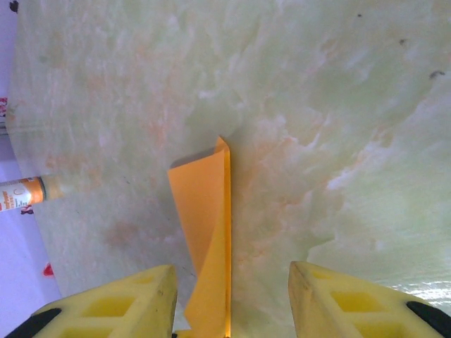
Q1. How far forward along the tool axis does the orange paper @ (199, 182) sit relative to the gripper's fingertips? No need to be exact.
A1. 12 centimeters

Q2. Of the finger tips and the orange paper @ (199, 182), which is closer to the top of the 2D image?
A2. the orange paper @ (199, 182)

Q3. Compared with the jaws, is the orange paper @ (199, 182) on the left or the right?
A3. left

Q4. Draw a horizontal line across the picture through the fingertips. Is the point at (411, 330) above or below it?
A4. below

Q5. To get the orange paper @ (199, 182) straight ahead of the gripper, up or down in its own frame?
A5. down

